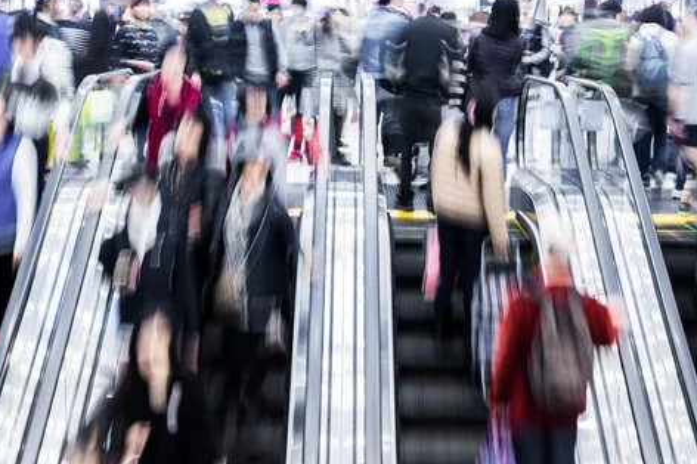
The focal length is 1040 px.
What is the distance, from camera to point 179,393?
4094 mm

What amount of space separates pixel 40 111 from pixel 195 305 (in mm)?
1914

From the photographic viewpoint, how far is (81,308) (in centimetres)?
611

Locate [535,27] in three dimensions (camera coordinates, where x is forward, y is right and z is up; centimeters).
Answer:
(1237, 222, 243)

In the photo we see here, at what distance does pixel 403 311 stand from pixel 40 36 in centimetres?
294

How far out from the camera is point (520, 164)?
29.3 ft

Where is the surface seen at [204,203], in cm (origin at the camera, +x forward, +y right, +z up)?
(553, -77, 15)

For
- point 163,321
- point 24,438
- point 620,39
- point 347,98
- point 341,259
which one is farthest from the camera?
point 347,98

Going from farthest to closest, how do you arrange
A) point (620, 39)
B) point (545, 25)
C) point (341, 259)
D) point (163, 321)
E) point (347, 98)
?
point (545, 25) → point (347, 98) → point (620, 39) → point (341, 259) → point (163, 321)

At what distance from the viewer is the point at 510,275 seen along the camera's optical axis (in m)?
5.91

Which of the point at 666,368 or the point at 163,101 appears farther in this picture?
the point at 163,101

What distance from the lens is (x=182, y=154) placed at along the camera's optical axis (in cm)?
558

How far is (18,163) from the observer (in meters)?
5.81

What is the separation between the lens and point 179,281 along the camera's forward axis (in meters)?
5.22

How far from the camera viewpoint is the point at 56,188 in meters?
6.67

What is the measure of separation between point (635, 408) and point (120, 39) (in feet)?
19.3

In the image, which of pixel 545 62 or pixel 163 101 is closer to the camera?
pixel 163 101

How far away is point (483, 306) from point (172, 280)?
1864mm

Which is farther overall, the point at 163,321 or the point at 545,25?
the point at 545,25

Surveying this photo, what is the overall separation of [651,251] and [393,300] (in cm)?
154

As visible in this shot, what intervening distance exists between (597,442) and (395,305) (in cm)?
155

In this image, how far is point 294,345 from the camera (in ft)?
18.9

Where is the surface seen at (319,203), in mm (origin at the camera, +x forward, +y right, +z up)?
(6289, -174, 174)
